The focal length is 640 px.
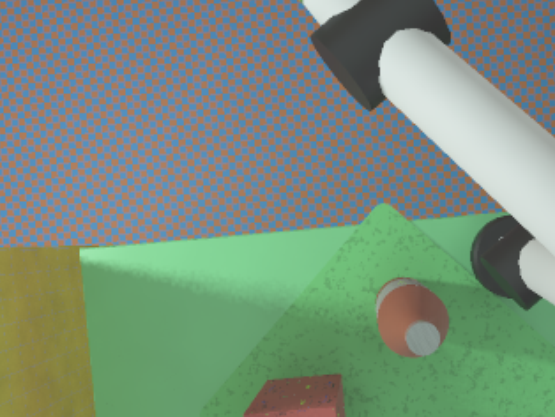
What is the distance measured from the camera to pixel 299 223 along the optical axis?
1.505m

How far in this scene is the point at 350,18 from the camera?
0.540 m

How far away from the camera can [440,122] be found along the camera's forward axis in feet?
1.629

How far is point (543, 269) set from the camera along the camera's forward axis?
62.3 centimetres

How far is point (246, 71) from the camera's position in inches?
60.61
